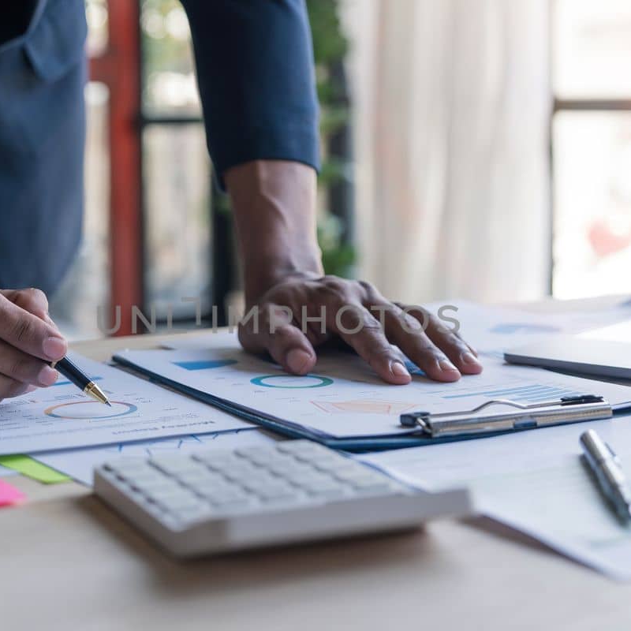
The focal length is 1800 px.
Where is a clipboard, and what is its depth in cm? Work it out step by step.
Location: (416, 420)
Edge pixels: (117, 363), (609, 416)
Apparent span = sqrt((609 - 117)^2 + (416 - 363)^2) = 495 px
Physical span ≈ 25.8 cm
Depth = focal length * physical span / apparent span = 1800 * 25.8 / 495 = 93.8 cm
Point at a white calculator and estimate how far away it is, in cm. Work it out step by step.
Location: (264, 498)
Edge pixels: (98, 494), (468, 502)
Apparent span = sqrt((468 - 98)^2 + (502 - 494)^2) = 370 px
Physical span ≈ 16.2 cm
Depth = focal length * physical span / apparent span = 1800 * 16.2 / 370 = 78.8 cm
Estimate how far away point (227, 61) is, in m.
1.402
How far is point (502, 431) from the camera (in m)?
0.944
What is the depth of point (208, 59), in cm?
141.9
